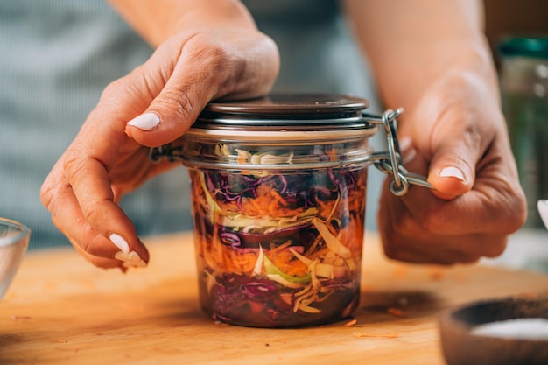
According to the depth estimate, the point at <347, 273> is 67.5 cm from the camera.
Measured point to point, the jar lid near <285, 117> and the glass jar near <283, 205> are 4.8 cm apart.
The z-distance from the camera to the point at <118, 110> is 66.9 cm.
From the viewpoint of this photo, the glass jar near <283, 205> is 64.4 cm away.
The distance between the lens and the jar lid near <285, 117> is 64.1 cm.
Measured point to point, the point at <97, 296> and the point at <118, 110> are 14.3 cm apart.
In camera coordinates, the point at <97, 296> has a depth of 75.3 cm.
